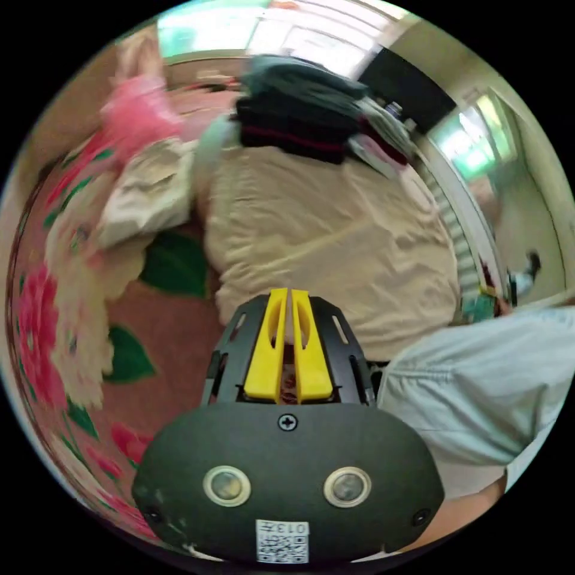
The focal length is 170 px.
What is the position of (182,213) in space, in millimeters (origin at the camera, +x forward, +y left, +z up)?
(325, 254, 182)

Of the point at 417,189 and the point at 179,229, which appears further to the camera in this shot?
the point at 417,189

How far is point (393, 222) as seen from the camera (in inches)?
18.85

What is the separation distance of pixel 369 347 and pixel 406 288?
0.714 feet

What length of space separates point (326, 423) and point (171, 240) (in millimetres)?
469

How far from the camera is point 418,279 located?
45.8 cm

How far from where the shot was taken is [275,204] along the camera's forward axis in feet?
1.142

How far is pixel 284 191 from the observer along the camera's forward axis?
36.0 cm

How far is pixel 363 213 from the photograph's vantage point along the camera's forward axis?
41.5cm

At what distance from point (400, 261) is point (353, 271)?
20.3 centimetres

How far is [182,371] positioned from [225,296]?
0.219 meters

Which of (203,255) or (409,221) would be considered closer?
(203,255)

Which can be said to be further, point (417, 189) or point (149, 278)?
point (417, 189)

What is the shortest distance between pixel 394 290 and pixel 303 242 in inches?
10.95

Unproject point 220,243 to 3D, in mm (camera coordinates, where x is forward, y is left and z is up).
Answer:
(303, 135, 92)

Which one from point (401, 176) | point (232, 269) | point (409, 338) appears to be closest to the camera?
point (232, 269)

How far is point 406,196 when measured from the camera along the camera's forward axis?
1.963ft

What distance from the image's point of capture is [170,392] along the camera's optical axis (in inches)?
11.41

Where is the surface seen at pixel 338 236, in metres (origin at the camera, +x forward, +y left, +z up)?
(0.369, -0.113, 0.125)

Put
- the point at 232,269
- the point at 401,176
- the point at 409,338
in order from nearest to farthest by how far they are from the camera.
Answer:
the point at 232,269 < the point at 409,338 < the point at 401,176

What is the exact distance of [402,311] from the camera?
1.305 feet

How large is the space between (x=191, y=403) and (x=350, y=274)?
1.559 ft

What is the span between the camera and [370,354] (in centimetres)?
35.8
